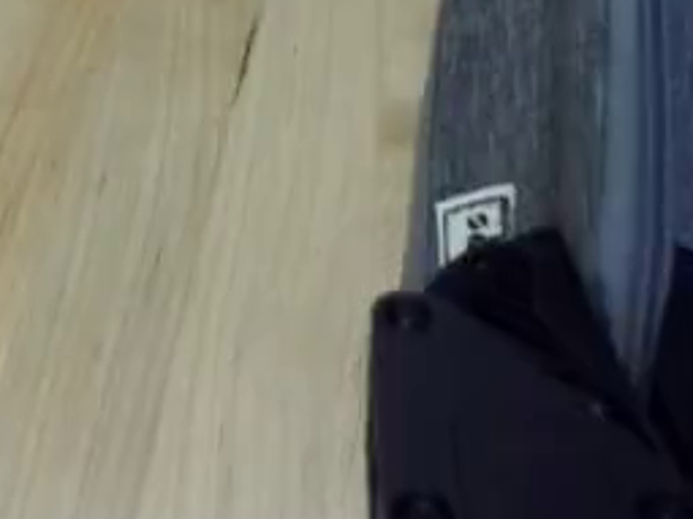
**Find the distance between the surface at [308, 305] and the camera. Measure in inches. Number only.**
10.5

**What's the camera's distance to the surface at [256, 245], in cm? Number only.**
27.5

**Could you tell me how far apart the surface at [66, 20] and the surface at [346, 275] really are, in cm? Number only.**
13.1

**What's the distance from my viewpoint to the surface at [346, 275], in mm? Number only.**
268

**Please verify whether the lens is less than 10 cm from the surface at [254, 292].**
no

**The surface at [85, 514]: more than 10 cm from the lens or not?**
yes

